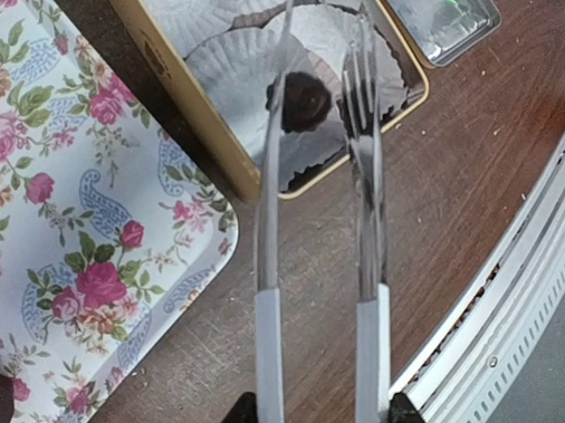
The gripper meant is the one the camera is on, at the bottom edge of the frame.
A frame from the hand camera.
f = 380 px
[INFO] sideways move to the floral tray near 92,232: Left by 114 mm
[INFO] sideways move to the tan box near 203,118: Left by 54 mm
[INFO] depth at the floral tray near 92,232: 162 mm
[INFO] gripper advance to level with the tan box near 203,118: 101 mm
